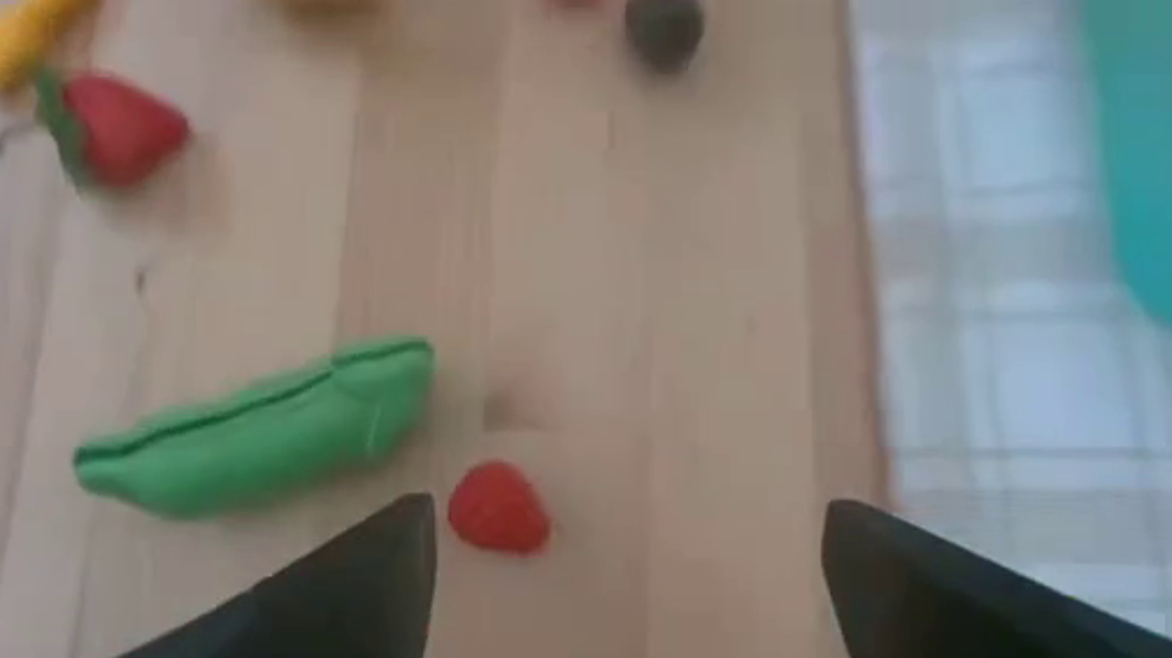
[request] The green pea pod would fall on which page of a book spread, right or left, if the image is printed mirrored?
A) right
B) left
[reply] A
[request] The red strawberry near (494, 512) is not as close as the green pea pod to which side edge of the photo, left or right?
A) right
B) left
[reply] B
